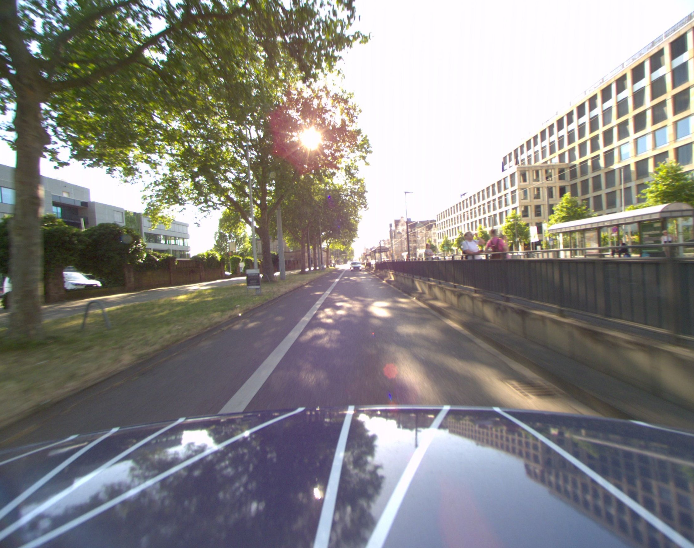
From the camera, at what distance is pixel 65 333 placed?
7525 millimetres

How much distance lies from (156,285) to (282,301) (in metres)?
15.5

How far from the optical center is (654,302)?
262 centimetres

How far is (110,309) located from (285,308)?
752cm

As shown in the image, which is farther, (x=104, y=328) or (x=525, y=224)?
(x=525, y=224)

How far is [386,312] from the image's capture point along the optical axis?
29.3 ft

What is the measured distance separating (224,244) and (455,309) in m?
69.4

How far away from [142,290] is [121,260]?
2.75 m

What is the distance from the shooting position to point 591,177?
52.6 m

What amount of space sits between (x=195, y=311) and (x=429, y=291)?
8.25 metres

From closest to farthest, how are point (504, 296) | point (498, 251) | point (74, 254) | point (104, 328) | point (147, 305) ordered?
point (504, 296) < point (498, 251) < point (104, 328) < point (147, 305) < point (74, 254)

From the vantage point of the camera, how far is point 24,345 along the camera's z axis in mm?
5469

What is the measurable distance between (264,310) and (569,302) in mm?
8813

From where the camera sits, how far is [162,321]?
8.30m

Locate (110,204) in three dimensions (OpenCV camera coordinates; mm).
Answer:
(-48990, -14438, 58987)

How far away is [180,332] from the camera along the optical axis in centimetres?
678

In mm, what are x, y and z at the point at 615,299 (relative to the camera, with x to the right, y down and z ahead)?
(2920, 274, 3016)

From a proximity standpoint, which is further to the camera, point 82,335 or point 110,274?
point 110,274

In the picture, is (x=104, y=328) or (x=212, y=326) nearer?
(x=212, y=326)

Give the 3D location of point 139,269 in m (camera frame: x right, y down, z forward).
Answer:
(-14.84, -0.33, 20.49)

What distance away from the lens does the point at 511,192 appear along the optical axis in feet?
200

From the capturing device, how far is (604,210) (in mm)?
50437

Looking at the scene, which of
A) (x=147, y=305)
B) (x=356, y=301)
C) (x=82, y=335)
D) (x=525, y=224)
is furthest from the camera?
(x=525, y=224)
